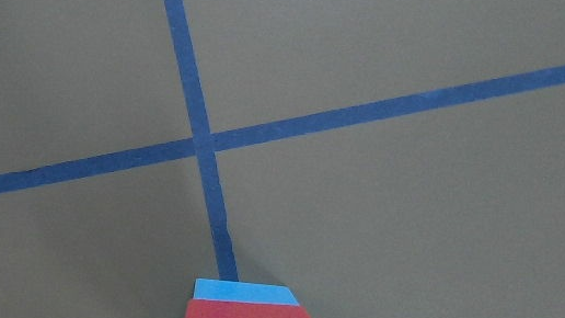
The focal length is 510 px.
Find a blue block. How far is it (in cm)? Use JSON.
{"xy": [208, 290], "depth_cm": 25.0}
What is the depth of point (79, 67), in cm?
27.6
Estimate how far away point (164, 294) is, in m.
0.27
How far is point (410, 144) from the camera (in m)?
0.28
